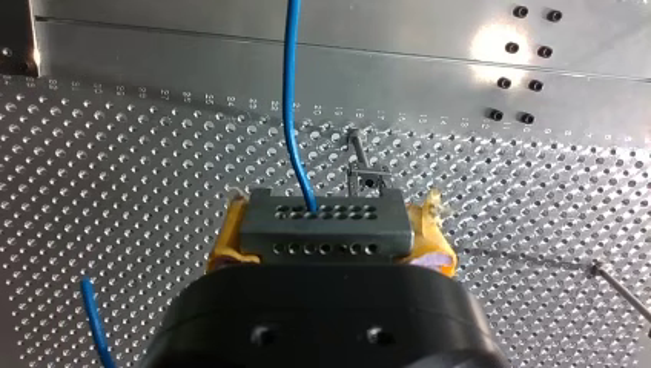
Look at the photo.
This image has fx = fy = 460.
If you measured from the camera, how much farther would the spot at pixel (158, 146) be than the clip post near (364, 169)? 11.3 cm.
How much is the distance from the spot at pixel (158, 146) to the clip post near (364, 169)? 22.0 cm.
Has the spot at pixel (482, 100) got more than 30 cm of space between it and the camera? Yes.
